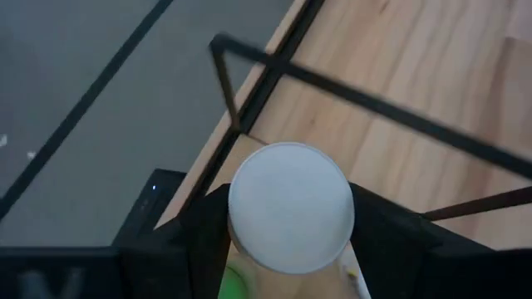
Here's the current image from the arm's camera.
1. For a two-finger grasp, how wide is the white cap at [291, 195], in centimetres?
4.3 centimeters
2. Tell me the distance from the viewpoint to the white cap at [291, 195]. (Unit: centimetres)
9.1 centimeters
